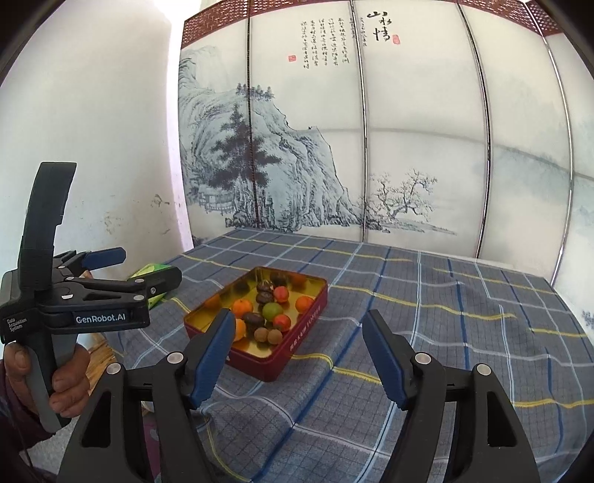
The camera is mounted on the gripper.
Compute the depth of the surface at x=130, y=294 in camera coordinates. Measure in centimetres. Just the number.
Answer:
11.3
From this vantage point, how far off is the surface at x=299, y=245? Measure in centimetres. Just the number.
Answer:
79.1
For my depth test, please say which of the surface at x=211, y=171 and the surface at x=336, y=292 is the farther object.
Answer:
surface at x=211, y=171
Measured from the camera, is the surface at x=380, y=67 farther than the surface at x=247, y=324?
Answer:
Yes
Tell me the distance from the viewpoint to the surface at x=342, y=339. Measure in centimetres. Just the number.
Answer:
35.8
In the actual world, the surface at x=336, y=292 is how far from the surface at x=299, y=245? Measure in centimetres. Just the number.
Answer:
32.1
How far apart, point to point, are the surface at x=342, y=339 and the surface at x=211, y=171? Measure in centimetres. Just the number.
Answer:
103.7
